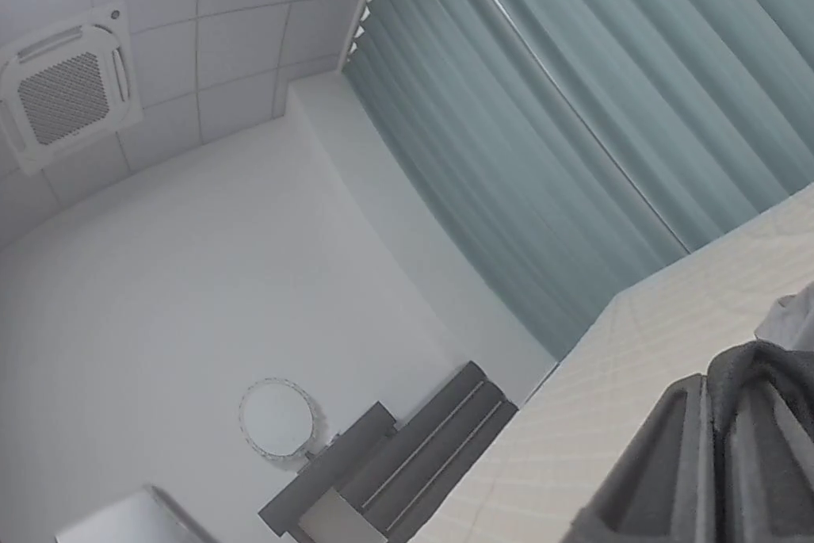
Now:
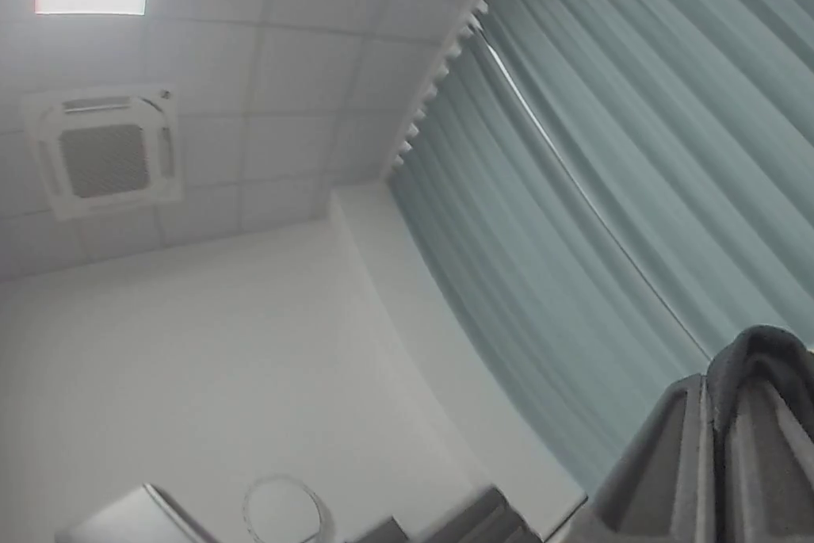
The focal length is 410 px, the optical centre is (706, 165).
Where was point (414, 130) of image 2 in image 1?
[367, 13]
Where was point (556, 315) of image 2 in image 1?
[520, 188]
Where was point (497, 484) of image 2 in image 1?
[475, 360]
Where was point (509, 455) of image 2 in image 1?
[484, 331]
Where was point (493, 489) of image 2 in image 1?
[472, 365]
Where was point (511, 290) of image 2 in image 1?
[474, 167]
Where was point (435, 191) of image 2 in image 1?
[392, 74]
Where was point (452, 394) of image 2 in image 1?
[424, 274]
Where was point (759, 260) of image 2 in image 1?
[715, 127]
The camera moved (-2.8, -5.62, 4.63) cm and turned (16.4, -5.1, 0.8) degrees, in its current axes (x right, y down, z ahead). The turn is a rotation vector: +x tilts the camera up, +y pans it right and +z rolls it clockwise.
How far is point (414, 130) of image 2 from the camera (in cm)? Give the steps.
In image 1: (367, 13)
Lens distortion: too large to triangulate
Depth by eye ~ 256.9 cm
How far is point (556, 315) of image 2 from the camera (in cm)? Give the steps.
In image 1: (520, 188)
Lens distortion: too large to triangulate
Depth by eye ~ 216.9 cm
